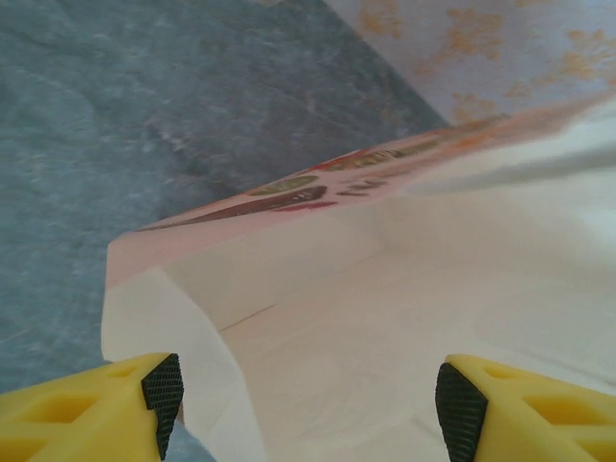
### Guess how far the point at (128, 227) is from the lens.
0.321 m

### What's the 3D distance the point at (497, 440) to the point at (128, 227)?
0.316 m

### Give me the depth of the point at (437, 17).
0.339 m

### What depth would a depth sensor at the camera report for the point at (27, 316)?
0.293 m

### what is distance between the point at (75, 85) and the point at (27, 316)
0.190 m

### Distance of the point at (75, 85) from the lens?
0.309 m

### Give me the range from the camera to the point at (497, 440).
0.067 m

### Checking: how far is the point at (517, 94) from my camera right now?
0.362 m

